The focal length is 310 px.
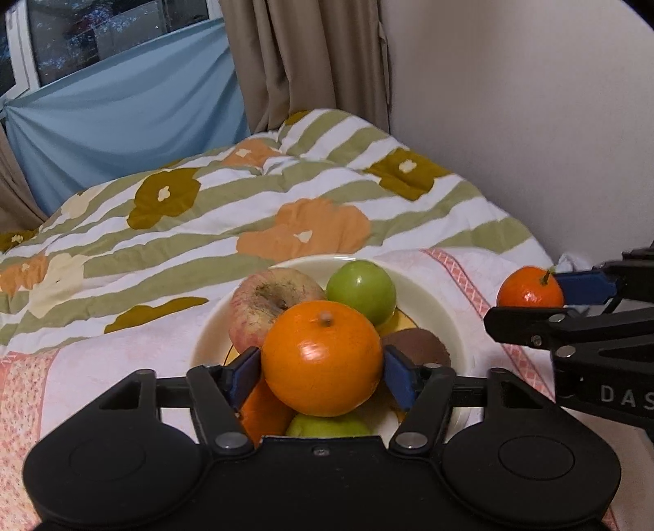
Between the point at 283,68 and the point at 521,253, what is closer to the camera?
the point at 521,253

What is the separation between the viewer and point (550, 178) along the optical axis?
608 millimetres

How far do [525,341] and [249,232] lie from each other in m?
0.614

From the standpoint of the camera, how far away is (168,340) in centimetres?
25.5

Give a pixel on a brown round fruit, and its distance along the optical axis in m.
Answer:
(420,343), 0.185 m

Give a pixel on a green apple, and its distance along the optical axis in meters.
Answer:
[362, 289], 0.212 meters

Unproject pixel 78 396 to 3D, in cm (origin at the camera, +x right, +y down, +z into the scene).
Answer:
(-23.8, 11.0, 21.2)

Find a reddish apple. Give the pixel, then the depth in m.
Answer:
(261, 302), 0.187 m

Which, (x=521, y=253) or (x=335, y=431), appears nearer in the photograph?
(x=335, y=431)

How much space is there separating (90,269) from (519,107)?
3.977ft

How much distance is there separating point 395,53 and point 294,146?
61.4 centimetres

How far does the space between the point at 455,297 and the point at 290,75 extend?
100.8 centimetres

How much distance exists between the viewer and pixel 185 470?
0.159 feet

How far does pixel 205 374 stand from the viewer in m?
0.097

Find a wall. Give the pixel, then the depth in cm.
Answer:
[531,102], 55.1 cm

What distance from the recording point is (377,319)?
0.708 ft

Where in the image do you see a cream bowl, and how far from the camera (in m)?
(433, 294), 0.223 m

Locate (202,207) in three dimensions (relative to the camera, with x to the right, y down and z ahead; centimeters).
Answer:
(-29.5, -19.0, 70.2)

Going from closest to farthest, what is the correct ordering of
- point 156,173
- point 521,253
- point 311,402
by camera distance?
point 311,402
point 521,253
point 156,173

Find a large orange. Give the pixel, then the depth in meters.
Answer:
(323, 358), 0.123 meters

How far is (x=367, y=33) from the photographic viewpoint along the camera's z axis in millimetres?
929

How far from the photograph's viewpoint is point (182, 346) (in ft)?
0.817

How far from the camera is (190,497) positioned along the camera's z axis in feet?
0.139
